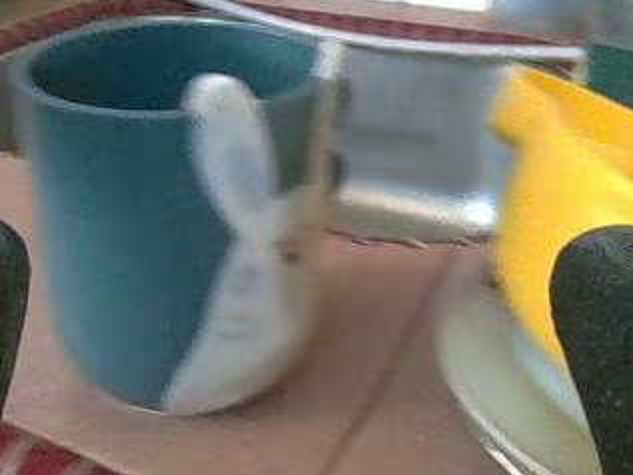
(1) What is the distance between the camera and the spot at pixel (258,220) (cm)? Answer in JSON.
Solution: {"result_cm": 19.3}
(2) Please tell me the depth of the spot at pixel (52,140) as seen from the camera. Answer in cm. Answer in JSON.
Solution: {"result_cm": 18.4}
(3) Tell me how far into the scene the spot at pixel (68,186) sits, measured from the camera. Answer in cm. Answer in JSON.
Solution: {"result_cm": 19.1}
